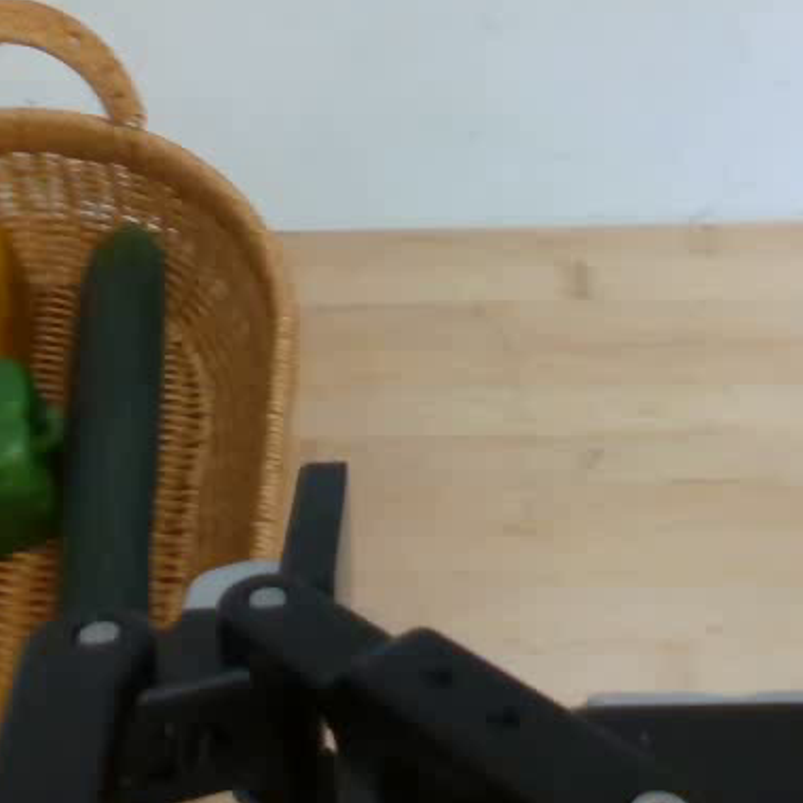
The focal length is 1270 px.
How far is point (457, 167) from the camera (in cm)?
66.7
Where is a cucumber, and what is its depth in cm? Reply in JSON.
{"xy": [110, 457], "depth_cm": 50.4}
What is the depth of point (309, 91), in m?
0.700
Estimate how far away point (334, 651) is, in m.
0.124
